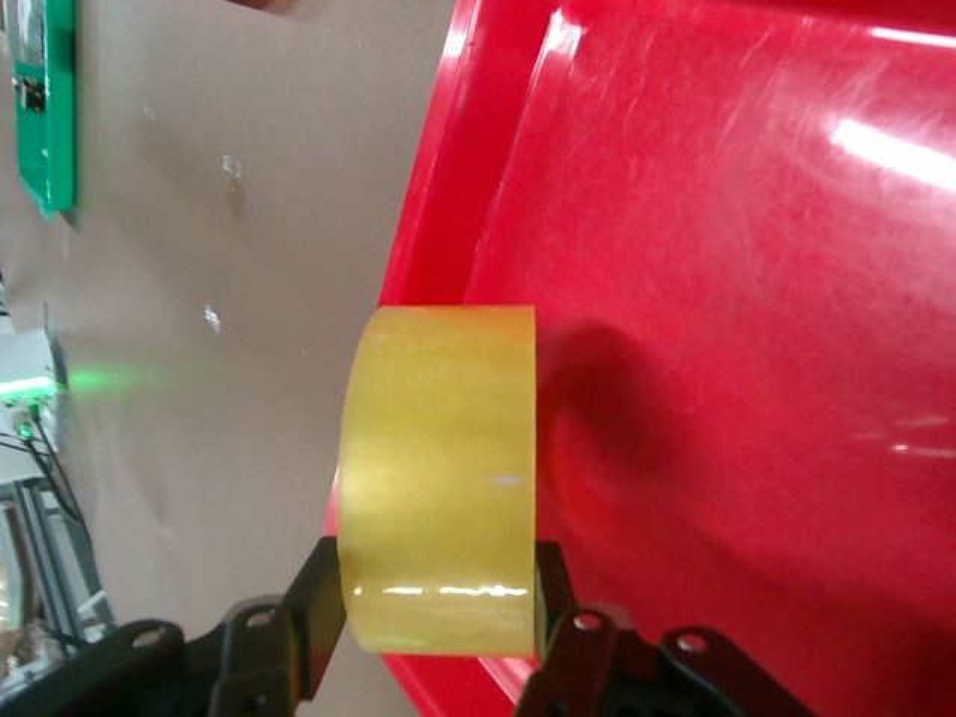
Side to side, the width of the tape seen at (438, 478) is about 5 cm.
Physically, the tape seen at (438, 478) is about 10 cm in length.
Seen from the camera, the tape seen at (438, 478) lies at a depth of 14 cm.
The Euclidean distance from the tray seen at (717, 299) to the tape seen at (438, 478) measures 11 cm.
